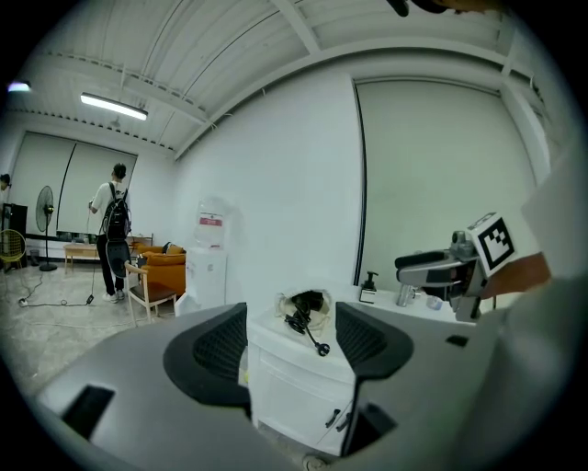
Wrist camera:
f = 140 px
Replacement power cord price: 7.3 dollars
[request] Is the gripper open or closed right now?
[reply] It is open.
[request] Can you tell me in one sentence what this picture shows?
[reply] A gripper's view of a white-walled room shows a small white cabinet with a black cable on top, a water dispenser, an orange chair, and a person wearing a backpack in the background.
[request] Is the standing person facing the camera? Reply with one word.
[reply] No
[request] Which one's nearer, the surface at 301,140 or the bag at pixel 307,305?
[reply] bag at pixel 307,305
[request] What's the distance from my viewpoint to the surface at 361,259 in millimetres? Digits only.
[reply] 817
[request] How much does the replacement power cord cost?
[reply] The replacement power cord costs 7.3 dollars.
